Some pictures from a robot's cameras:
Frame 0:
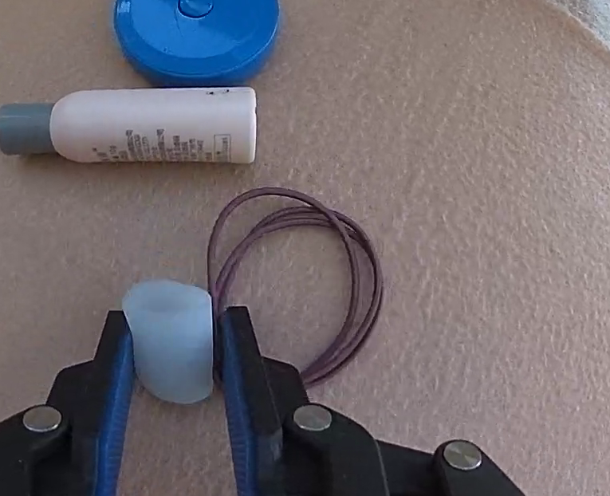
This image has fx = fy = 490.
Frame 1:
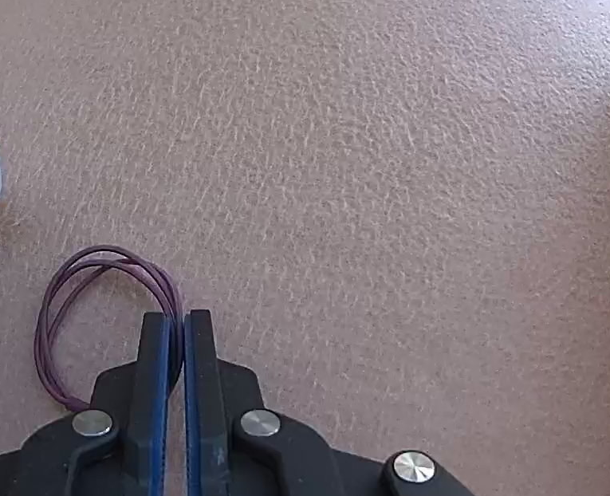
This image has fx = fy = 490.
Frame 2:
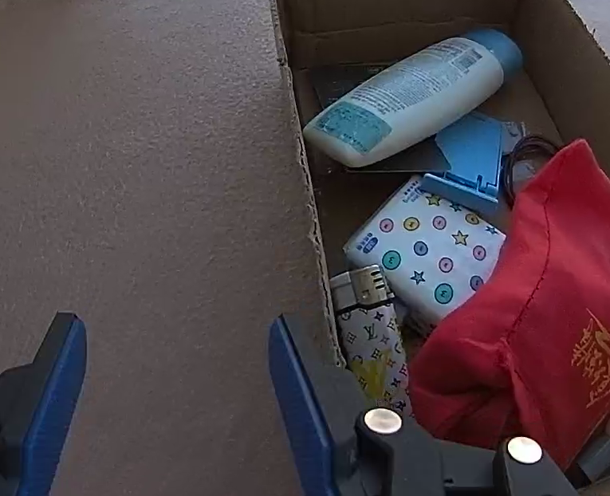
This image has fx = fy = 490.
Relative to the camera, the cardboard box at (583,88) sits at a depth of 9.1 in.
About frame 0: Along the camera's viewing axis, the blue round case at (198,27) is 5.1 in out.
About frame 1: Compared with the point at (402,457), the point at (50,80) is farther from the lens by 3.4 in.
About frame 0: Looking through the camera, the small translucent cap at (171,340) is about 4.3 in away.
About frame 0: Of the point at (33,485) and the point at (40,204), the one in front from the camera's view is the point at (33,485).
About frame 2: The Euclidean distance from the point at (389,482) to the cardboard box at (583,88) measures 9.7 in.
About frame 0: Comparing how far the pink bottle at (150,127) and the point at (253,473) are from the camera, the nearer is the point at (253,473).
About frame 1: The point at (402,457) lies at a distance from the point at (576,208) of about 5.4 in.
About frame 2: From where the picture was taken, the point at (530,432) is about 5.0 in away.
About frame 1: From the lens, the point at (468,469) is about 5.4 in away.
